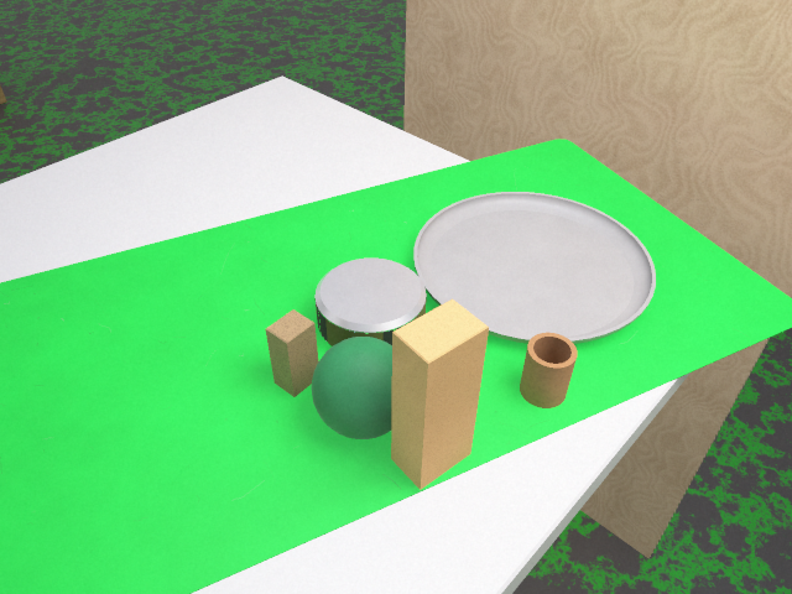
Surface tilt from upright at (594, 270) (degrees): 90
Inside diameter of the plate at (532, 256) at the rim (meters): 0.20
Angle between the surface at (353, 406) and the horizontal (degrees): 62
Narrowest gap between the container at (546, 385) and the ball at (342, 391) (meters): 0.08
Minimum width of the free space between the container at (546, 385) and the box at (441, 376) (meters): 0.06
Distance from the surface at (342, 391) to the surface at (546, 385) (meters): 0.14
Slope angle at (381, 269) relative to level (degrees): 0
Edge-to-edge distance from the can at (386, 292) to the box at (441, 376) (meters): 0.07
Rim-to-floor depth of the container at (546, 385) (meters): 0.03
